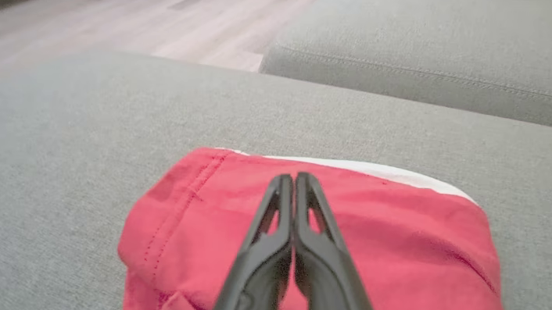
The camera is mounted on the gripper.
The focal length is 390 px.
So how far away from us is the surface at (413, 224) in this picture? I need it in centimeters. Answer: 18.1 cm.
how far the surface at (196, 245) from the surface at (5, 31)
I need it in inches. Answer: 78.3 in.
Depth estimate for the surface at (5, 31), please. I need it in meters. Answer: 1.664 m.
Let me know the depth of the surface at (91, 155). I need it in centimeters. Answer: 32.3 cm.
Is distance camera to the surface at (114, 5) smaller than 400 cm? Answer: Yes.
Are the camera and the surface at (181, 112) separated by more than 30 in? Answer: No.
